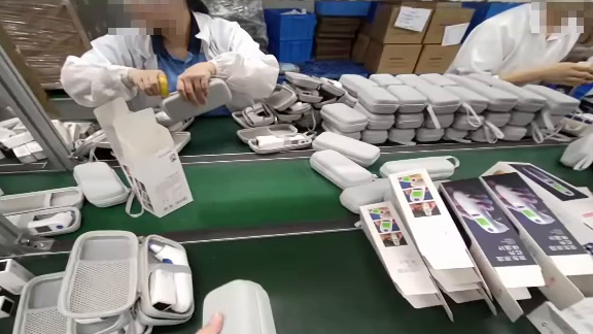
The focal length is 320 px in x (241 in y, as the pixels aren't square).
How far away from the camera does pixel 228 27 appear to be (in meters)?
0.996

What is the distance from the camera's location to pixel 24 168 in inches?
30.61

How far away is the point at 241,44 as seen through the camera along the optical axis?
3.234ft

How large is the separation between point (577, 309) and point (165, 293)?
0.589 metres

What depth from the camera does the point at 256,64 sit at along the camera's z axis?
0.913m

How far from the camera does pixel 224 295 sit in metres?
0.334

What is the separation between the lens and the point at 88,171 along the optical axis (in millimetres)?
688

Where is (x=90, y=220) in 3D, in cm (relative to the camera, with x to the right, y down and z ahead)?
(-43.0, 14.7, 62.7)

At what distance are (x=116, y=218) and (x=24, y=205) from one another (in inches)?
7.16

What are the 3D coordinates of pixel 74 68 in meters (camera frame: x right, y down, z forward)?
(-0.540, -0.305, 0.825)

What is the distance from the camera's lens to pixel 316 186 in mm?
790

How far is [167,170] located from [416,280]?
48.7 centimetres

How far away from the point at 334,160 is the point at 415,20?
2.831 m

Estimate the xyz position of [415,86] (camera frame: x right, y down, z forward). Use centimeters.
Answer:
(33.6, -29.1, 103.0)

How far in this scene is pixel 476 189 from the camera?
0.490 m

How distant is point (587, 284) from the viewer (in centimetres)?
49.4

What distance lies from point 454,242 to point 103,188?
664 millimetres
